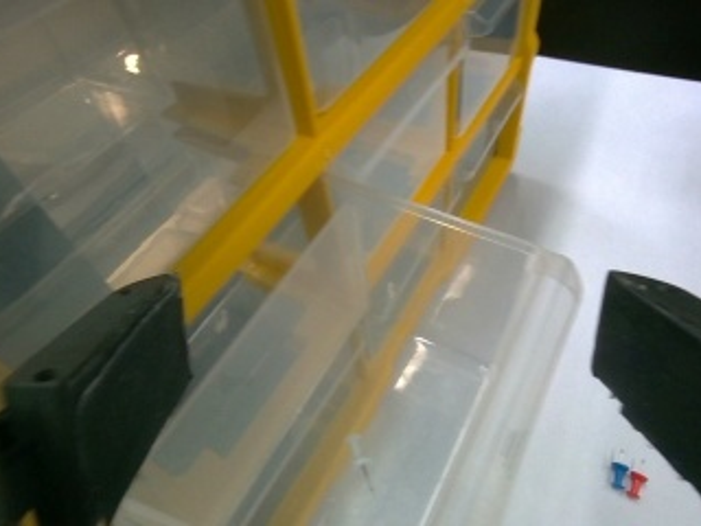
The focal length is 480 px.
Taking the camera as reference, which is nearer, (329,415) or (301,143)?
(301,143)

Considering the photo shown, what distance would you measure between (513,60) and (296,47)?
266 mm

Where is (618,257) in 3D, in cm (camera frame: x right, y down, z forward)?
(21.1, -0.4, 37.5)

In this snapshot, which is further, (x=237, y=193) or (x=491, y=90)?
(x=491, y=90)

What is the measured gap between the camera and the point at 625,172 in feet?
1.419

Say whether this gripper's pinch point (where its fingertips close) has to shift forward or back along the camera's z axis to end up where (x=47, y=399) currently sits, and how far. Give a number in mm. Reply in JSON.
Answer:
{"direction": "back", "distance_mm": 58}

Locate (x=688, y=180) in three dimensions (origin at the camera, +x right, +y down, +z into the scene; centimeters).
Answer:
(29.7, -7.2, 41.8)

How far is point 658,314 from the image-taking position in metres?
0.078

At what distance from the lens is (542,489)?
27.6cm

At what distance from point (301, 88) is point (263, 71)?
0.013 meters

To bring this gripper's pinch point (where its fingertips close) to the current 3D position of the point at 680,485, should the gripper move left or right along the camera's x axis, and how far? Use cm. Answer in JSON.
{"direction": "right", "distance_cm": 18.0}

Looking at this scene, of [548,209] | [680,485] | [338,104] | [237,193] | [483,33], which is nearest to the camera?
[237,193]

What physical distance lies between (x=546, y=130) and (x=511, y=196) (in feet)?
0.340

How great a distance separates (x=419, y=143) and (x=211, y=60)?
144mm

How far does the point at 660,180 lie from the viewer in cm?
42.1

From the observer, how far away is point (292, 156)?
0.496 ft

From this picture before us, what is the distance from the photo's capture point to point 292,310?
0.156m

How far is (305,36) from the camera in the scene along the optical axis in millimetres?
139

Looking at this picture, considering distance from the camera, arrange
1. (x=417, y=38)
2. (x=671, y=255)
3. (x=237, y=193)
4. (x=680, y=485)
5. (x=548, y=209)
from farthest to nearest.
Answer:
(x=548, y=209), (x=671, y=255), (x=680, y=485), (x=417, y=38), (x=237, y=193)

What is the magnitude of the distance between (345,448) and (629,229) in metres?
0.291

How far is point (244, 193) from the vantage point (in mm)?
142

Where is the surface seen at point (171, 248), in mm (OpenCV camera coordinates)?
(-50, -4, 131)

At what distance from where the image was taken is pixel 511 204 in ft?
1.376

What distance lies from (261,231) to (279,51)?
0.051 metres

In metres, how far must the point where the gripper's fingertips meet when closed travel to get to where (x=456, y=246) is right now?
0.053

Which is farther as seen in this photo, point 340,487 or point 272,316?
point 340,487

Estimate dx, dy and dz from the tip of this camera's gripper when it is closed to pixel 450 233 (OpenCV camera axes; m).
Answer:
(0.024, -0.016, 0.042)
